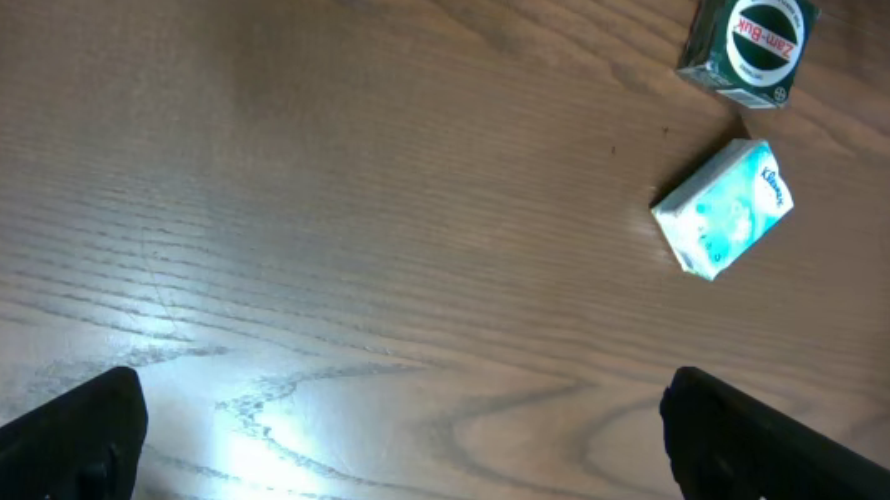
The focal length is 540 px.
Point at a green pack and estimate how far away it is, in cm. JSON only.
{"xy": [752, 25], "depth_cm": 30.4}
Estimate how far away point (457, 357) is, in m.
0.314
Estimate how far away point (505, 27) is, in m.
0.293
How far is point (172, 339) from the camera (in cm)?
27.0
